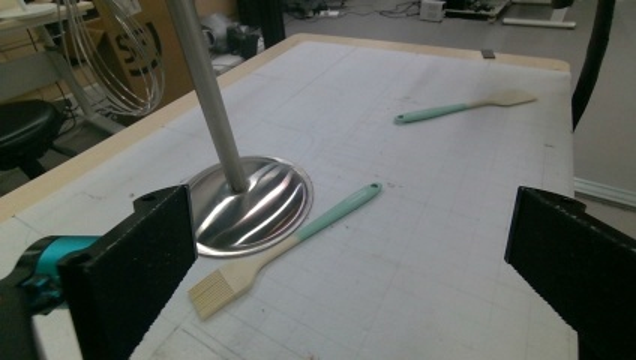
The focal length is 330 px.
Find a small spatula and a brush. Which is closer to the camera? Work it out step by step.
Small spatula: pixel (509, 98), depth ~ 45.9 cm
Brush: pixel (228, 282), depth ~ 25.8 cm
Compare the depths: 25.8 < 45.9
Closer: brush
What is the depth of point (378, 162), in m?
0.37
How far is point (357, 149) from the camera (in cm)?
39.3
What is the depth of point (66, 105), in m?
1.94
